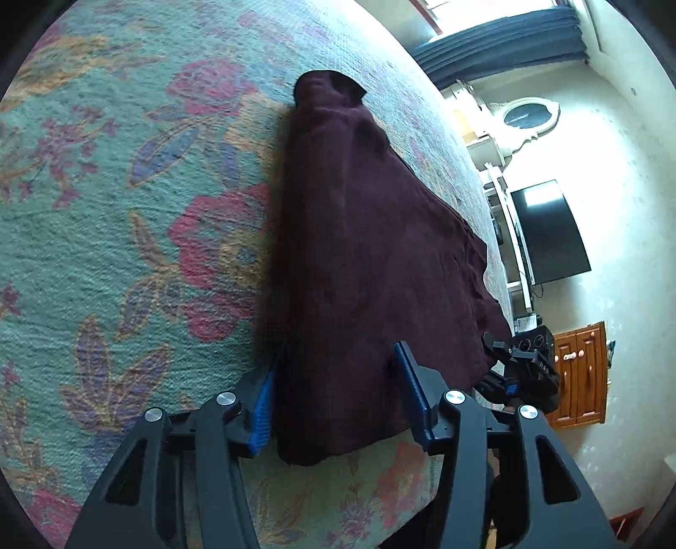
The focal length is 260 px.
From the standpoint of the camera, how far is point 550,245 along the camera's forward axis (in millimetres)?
1447

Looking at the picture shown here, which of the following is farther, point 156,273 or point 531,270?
point 531,270

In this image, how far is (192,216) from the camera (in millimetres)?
96

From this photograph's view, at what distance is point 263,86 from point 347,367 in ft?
0.607

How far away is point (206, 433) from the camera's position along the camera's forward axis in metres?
0.055

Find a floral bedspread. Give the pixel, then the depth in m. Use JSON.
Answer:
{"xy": [127, 237], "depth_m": 0.073}

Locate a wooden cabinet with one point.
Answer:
(579, 376)

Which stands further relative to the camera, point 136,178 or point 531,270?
point 531,270

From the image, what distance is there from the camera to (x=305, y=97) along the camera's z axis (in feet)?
0.460

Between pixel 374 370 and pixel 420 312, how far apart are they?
0.069m

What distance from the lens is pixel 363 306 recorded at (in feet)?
0.430

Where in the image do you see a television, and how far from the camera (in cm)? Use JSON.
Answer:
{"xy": [549, 232], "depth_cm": 146.4}

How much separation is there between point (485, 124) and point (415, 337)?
2.605 m

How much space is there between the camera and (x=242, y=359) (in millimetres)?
101

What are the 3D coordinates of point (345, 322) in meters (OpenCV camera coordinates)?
(0.003, 0.018, 0.116)

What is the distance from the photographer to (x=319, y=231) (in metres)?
0.118

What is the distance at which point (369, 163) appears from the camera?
0.180 metres

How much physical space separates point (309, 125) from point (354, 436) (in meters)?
0.167

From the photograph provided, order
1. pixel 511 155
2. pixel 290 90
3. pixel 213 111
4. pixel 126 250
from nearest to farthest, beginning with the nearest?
pixel 126 250 < pixel 213 111 < pixel 290 90 < pixel 511 155

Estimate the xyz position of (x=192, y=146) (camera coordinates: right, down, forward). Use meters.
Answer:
(-0.071, -0.066, 0.098)
